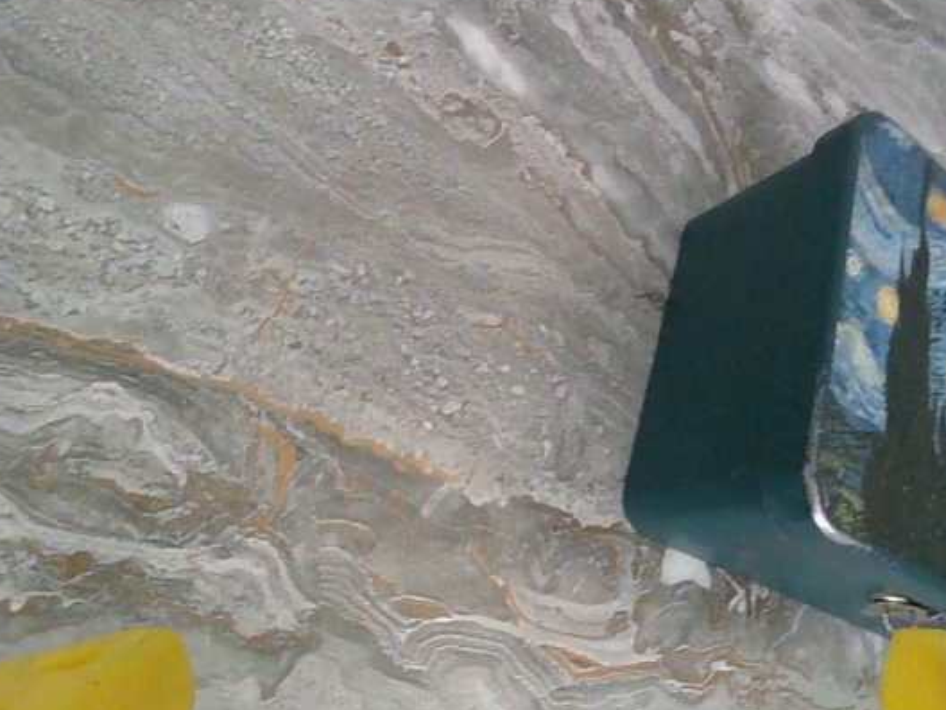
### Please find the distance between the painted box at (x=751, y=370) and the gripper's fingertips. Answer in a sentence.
From the end effector fingertips to the painted box at (x=751, y=370) it is 12.6 centimetres.

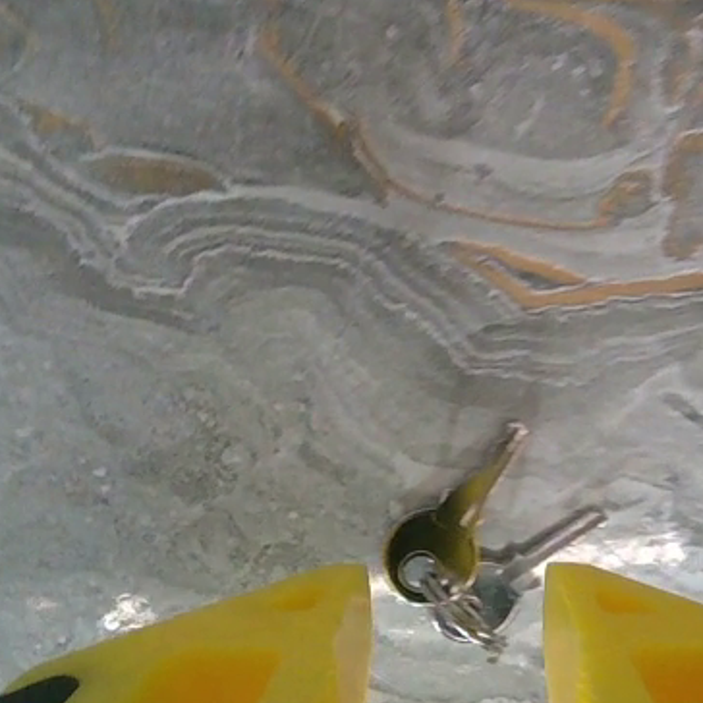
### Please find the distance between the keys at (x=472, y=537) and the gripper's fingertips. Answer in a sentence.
From the end effector fingertips to the keys at (x=472, y=537) it is 2.2 centimetres.

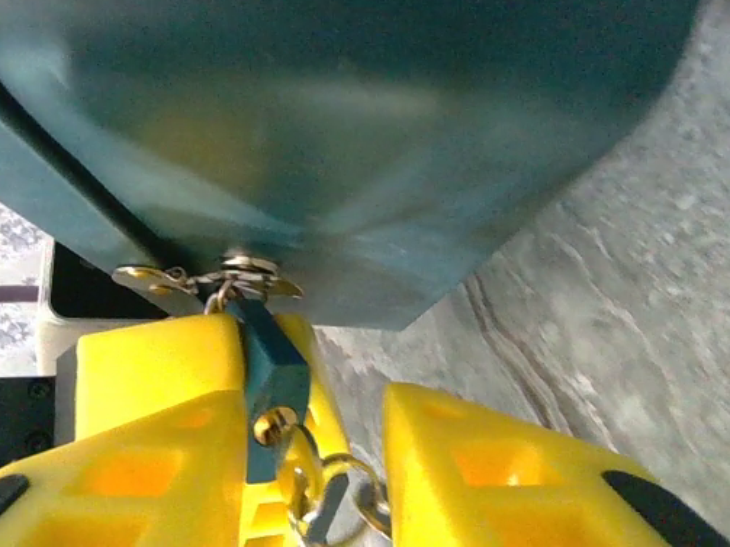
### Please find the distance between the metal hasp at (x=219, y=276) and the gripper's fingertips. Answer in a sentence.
From the end effector fingertips to the metal hasp at (x=219, y=276) it is 3.5 centimetres.

